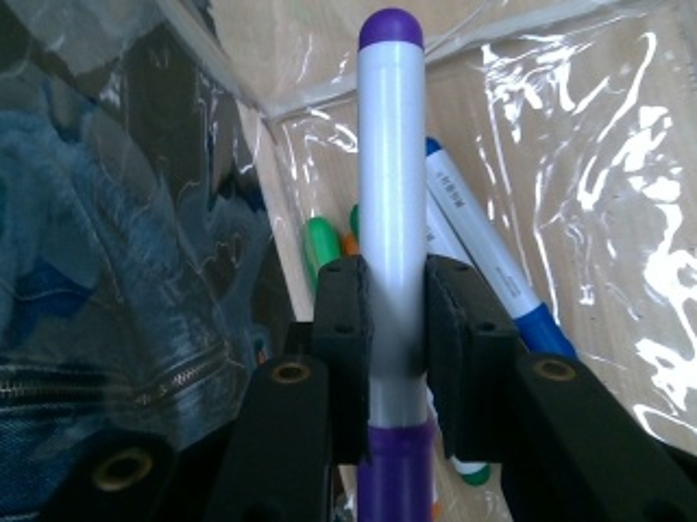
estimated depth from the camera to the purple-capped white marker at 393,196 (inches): 4.5
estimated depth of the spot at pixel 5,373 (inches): 7.0
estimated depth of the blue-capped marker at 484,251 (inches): 8.1
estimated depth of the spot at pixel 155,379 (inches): 10.1
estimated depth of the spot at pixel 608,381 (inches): 8.4
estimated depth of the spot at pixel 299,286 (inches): 9.0
